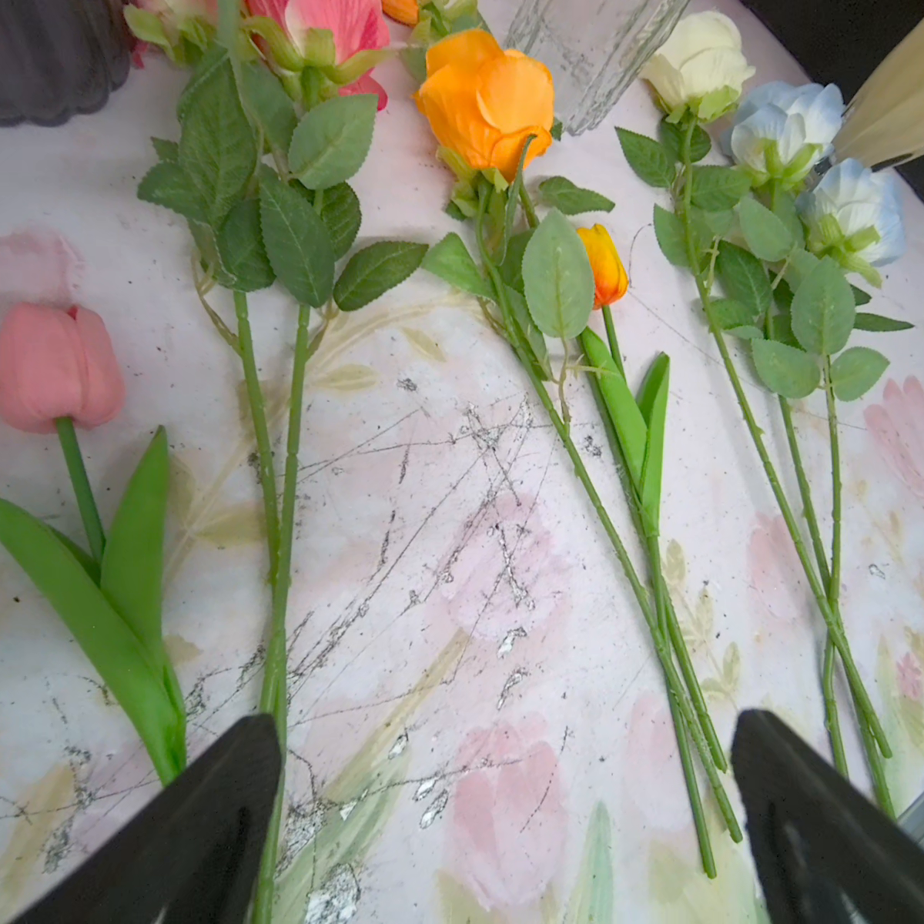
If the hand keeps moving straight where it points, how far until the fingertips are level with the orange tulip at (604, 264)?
Roughly 24.2cm ahead of the tips.
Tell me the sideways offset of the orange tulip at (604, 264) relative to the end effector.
Looks like 5.6cm right.
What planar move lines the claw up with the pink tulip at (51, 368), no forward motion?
Move 15.3cm left and 3.2cm up.
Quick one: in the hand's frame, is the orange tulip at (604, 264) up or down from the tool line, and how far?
Go 4.3cm up.
